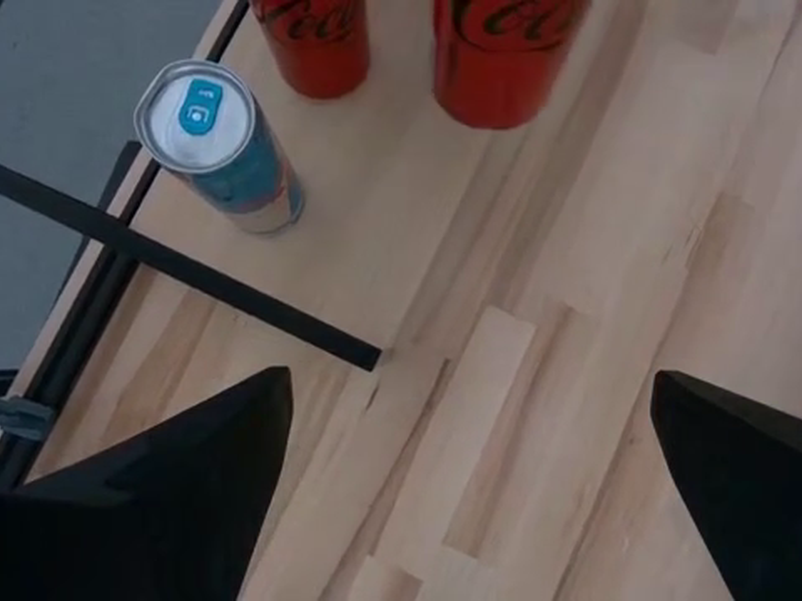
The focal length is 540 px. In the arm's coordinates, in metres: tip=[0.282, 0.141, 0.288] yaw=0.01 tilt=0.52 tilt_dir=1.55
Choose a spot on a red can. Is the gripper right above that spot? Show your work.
Red can: at (313, 27)
Where the gripper would land: (447, 399)
Gap right in the picture ≈ -0.075 m
Gap up in the picture ≈ 0.198 m
Picture right, in the arm's axes = (cos(yaw), sin(yaw)) = (cos(0.01), sin(0.01)) = (1.000, 0.010)
Picture up, in the arm's axes = (-sin(yaw), cos(yaw)) = (-0.010, 1.000)
Move = gap right × picture right + gap up × picture up = -0.075 × (1.000, 0.010) + 0.198 × (-0.010, 1.000) = (-0.077, 0.197) m
Goal = tip + move = (0.282, 0.141) + (-0.077, 0.197) = (0.205, 0.338) m
Distance to move = √((-0.077)² + 0.197²) = 0.212 m
Lined up (within 0.02 m)? 0.212 ≥ 0.02, so no
